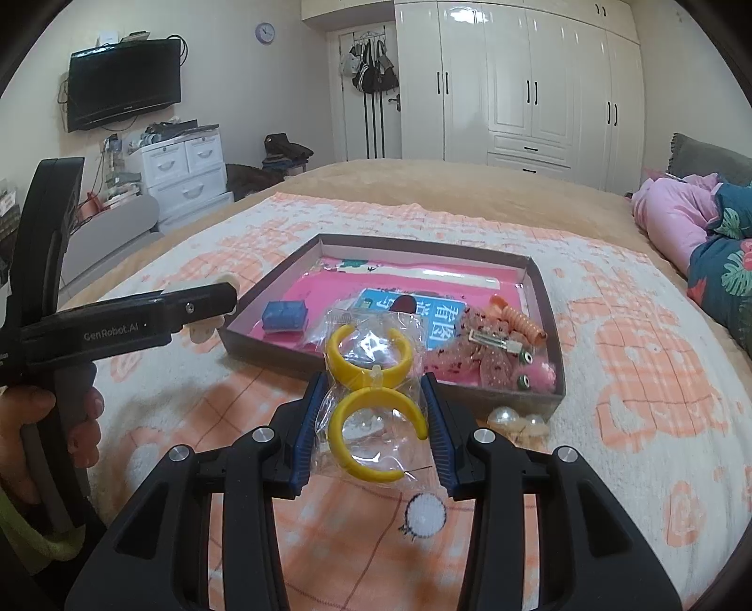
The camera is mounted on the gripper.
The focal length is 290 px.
(1) Estimate how far from the lens the shallow cardboard tray located at 288,361 is.
Solution: About 227 mm
(2) Along whichever side is longest, how long is the small blue box located at 280,315?
Solution: About 46 mm
(3) How far off is the small blue box located at 280,315 from whoever took this picture?
Solution: About 275 mm
